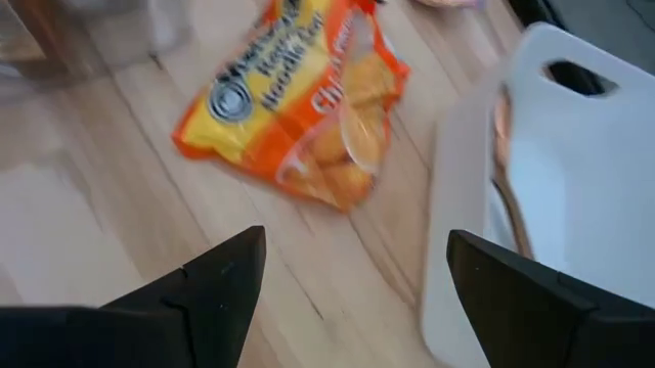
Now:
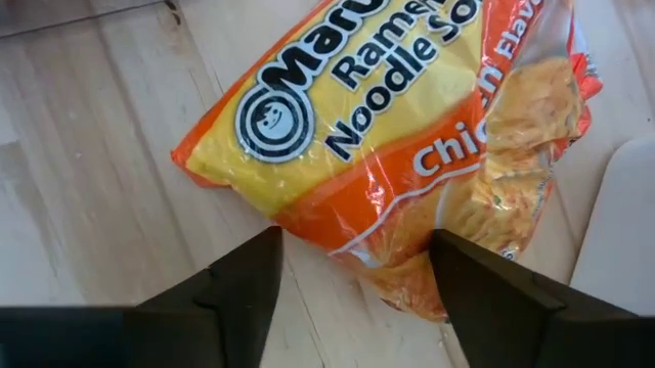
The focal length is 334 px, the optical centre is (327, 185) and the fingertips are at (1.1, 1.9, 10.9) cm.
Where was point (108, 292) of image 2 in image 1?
[140, 241]
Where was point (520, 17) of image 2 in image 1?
[343, 32]
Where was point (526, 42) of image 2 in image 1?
[352, 45]
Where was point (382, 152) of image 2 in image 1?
[291, 104]
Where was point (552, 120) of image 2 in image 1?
[376, 84]
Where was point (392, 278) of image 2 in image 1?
[320, 179]
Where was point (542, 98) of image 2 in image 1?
[368, 74]
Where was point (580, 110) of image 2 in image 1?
[393, 80]
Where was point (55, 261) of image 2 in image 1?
[101, 223]
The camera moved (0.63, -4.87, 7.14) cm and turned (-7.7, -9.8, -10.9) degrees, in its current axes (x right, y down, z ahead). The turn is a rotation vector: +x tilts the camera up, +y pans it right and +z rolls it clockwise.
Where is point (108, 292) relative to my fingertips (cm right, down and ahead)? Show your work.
Same point in image 1: (140, 241)
Lens distortion: small
Corrected for the turn = (140, 241) rotated by (7.7, 9.8, 10.9) degrees = (207, 165)
Parallax in y = 165 - 292 = -127 px
Pixels from centre = 165 - 185 = -20 px
Depth = (focal length × move down - pixels from centre × move ahead) / parallax = (334 × (-4.87) - (-20) × 7.14) / (-127) = (-1626.58 - (-142.8)) / (-127) = -1483.78 / (-127) = 11.7 cm
Right of the camera = (x - centre x) × depth / focal length = (108 - 327) × 11.7 / 334 = -7.7 cm
Down from the camera = (y - centre y) × depth / focal length = (292 - 185) × 11.7 / 334 = 3.7 cm
Offset = (right, down, depth) - fingertips = (-7.7, 3.7, 11.7) - (1.1, 1.9, 10.9) = (-8.8, 1.8, 0.8) cm
Between the fingers? no
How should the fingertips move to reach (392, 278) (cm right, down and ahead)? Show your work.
Same point in image 1: (320, 179)
Lens distortion: small
Corrected for the turn = (320, 179) rotated by (7.7, 9.8, 10.9) degrees = (383, 138)
Parallax in y = 138 - 278 = -140 px
Pixels from centre = 138 - 185 = -47 px
Depth = (focal length × move down - pixels from centre × move ahead) / parallax = (334 × (-4.87) - (-47) × 7.14) / (-140) = (-1626.58 - (-335.58)) / (-140) = -1291 / (-140) = 9.2 cm
Right of the camera = (x - centre x) × depth / focal length = (392 - 327) × 9.2 / 334 = 1.8 cm
Down from the camera = (y - centre y) × depth / focal length = (278 - 185) × 9.2 / 334 = 2.6 cm
Offset = (right, down, depth) - fingertips = (1.8, 2.6, 9.2) - (1.1, 1.9, 10.9) = (0.7, 0.7, -1.7) cm
Between the fingers? yes
